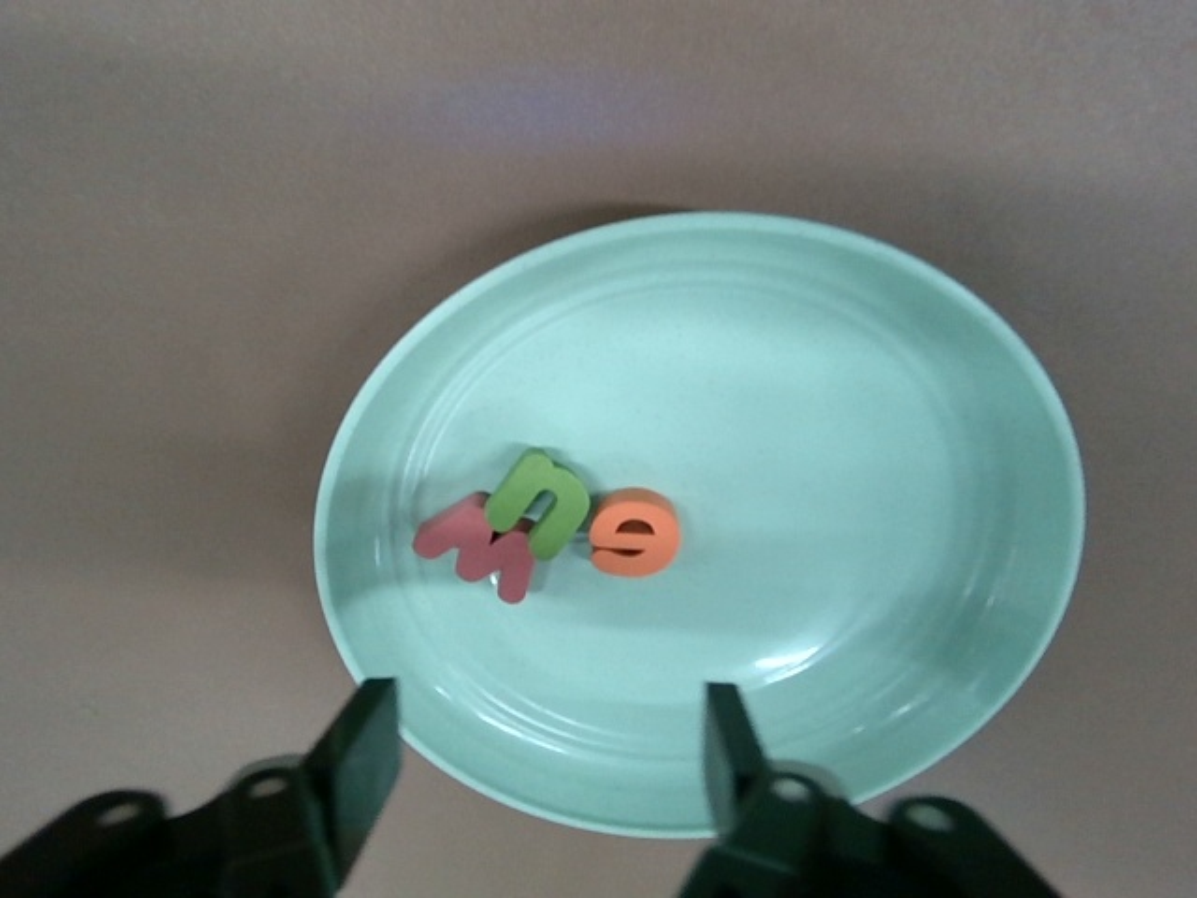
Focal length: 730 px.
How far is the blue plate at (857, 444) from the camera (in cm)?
18.2
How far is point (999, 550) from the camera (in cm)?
19.9
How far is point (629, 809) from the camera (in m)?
0.241
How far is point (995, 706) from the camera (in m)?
0.208
